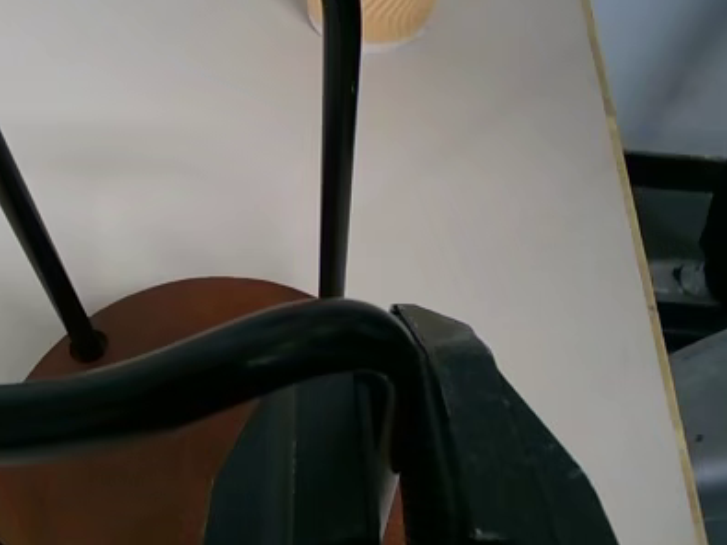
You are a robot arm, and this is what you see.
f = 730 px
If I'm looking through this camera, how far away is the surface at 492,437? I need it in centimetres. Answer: 6.9 centimetres
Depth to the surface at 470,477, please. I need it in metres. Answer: 0.065 metres
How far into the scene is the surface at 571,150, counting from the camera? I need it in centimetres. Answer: 28.4 centimetres
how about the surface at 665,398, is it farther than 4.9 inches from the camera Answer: yes
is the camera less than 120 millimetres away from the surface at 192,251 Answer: no
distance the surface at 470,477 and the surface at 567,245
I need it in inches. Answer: 8.2 inches
